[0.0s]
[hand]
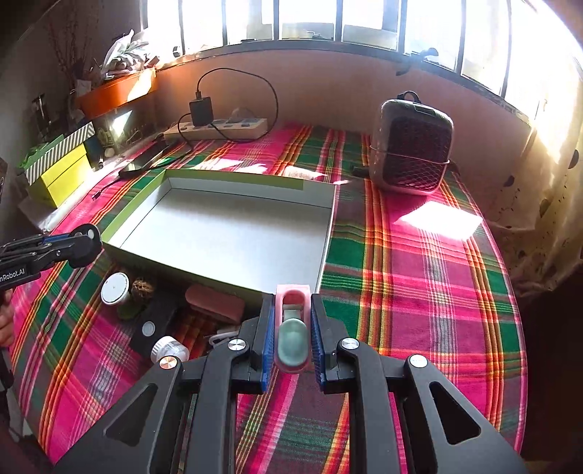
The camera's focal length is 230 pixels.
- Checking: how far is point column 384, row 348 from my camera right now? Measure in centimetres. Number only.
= 15.2
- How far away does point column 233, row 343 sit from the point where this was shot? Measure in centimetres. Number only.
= 7.4
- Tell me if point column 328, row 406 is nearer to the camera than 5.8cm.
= no
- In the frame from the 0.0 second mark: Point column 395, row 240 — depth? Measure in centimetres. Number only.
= 23.5
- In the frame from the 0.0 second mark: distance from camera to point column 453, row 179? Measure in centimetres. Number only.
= 35.9
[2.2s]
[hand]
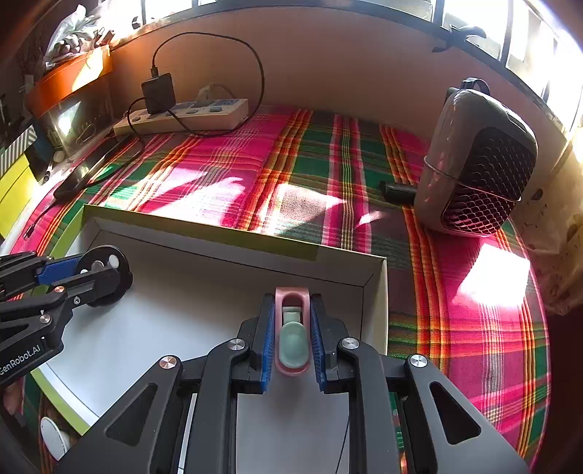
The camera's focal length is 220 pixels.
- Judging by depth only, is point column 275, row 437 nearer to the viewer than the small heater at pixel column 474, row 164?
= yes
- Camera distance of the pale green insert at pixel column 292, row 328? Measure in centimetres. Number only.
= 10.2
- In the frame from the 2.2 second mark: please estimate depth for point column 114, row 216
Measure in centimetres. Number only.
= 13.6
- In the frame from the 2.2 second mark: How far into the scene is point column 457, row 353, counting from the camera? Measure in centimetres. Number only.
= 11.2
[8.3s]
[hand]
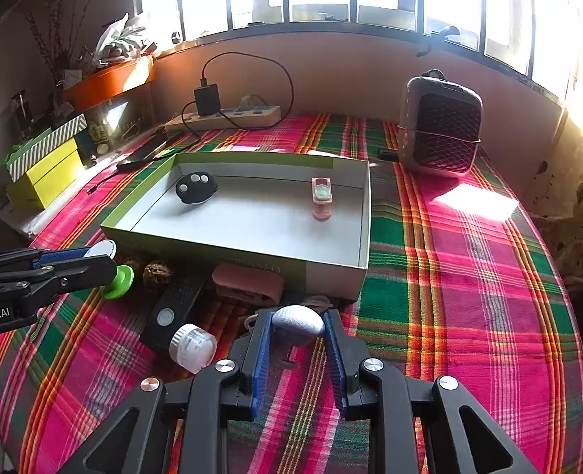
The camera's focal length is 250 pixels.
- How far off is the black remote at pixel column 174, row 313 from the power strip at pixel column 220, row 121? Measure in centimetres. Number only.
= 42.3
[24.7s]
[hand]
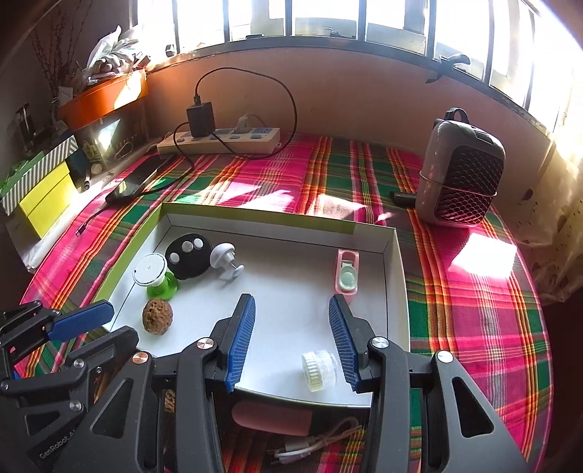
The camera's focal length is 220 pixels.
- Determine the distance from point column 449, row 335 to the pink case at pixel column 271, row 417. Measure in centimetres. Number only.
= 16.0
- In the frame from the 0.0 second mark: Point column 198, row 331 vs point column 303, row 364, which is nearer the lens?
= point column 303, row 364
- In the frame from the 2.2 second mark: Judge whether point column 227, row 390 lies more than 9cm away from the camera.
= no
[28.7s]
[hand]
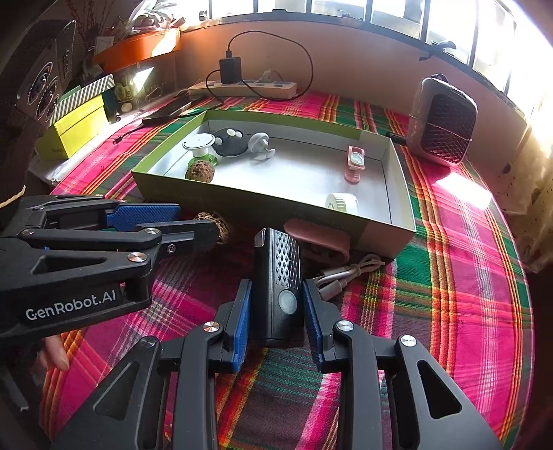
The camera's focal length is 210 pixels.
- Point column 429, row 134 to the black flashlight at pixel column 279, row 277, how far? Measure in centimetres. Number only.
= 29.6
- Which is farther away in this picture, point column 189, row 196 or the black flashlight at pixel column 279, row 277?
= point column 189, row 196
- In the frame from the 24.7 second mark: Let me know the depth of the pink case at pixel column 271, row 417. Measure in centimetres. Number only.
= 10.1
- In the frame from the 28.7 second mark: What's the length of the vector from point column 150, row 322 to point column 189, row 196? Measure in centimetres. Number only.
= 10.1
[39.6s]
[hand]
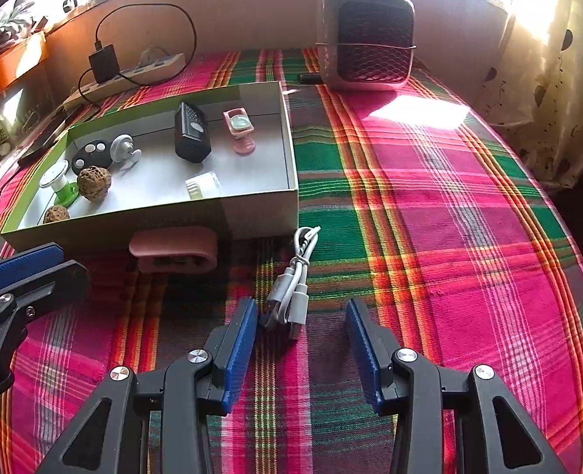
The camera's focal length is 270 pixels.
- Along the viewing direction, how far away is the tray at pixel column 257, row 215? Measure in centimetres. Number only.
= 13.7
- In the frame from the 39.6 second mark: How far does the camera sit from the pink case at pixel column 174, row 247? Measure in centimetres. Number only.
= 12.6
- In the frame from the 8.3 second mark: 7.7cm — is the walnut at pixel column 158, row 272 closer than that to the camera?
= no
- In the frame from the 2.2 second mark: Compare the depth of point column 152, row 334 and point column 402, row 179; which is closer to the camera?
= point column 152, row 334
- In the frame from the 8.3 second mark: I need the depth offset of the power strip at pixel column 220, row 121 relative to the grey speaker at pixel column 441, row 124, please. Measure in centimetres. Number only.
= 20.8
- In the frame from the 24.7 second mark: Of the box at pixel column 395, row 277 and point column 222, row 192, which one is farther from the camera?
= point column 222, row 192
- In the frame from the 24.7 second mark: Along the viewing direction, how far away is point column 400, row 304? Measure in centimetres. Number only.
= 14.4
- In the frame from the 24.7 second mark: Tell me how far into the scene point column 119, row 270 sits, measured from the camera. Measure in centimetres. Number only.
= 16.1
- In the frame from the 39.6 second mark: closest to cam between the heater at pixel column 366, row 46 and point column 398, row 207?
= point column 398, row 207
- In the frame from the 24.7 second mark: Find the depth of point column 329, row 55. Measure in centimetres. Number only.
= 30.8
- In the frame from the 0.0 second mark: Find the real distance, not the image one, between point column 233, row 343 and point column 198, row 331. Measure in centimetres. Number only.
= 11.0
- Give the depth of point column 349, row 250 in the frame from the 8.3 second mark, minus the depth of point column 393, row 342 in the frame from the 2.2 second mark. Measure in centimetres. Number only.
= 8.2
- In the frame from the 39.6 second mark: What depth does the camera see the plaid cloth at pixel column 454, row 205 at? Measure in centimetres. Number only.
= 16.8
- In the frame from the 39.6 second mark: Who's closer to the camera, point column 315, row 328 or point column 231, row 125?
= point column 315, row 328
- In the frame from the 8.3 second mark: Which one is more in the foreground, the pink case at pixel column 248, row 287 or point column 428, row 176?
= pink case at pixel column 248, row 287
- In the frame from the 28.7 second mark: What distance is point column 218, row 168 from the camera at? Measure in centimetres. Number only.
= 21.3
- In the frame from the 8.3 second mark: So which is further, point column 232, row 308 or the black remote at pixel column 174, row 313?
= point column 232, row 308
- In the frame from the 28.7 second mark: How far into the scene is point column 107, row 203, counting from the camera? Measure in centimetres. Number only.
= 10.5
